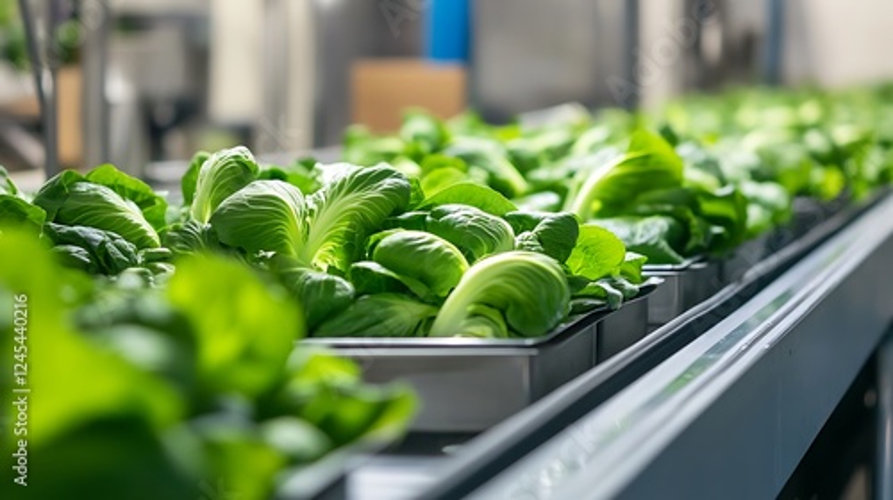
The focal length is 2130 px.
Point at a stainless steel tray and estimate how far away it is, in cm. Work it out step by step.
Position in the image: (493, 366)
Edges: (304, 341), (643, 334)
Size in pixels = √((643 − 304)² + (341 − 334)²) = 339 px
Real size ≈ 32.4 cm
Depth = focal length × real size / size in pixels = 2130 × 32.4 / 339 = 203.6 cm
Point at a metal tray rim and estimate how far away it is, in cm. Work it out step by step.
Position in the image: (477, 343)
Edges: (306, 343), (656, 286)
Size in pixels = √((656 − 306)² + (343 − 286)²) = 355 px
Real size ≈ 36.7 cm
Depth = focal length × real size / size in pixels = 2130 × 36.7 / 355 = 220.2 cm
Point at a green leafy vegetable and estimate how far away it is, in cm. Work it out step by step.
Position in the image: (508, 295)
Edges: (438, 313), (567, 283)
Size in pixels = √((567 − 438)² + (313 − 283)²) = 132 px
Real size ≈ 13.3 cm
Depth = focal length × real size / size in pixels = 2130 × 13.3 / 132 = 214.6 cm
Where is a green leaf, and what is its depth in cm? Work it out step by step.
Position in the image: (234, 324)
Edges: (193, 258), (272, 386)
Size in pixels = √((272 − 193)² + (386 − 258)²) = 150 px
Real size ≈ 11.1 cm
Depth = focal length × real size / size in pixels = 2130 × 11.1 / 150 = 157.6 cm
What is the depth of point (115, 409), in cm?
142.4
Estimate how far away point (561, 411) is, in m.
1.93
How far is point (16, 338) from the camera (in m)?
1.50
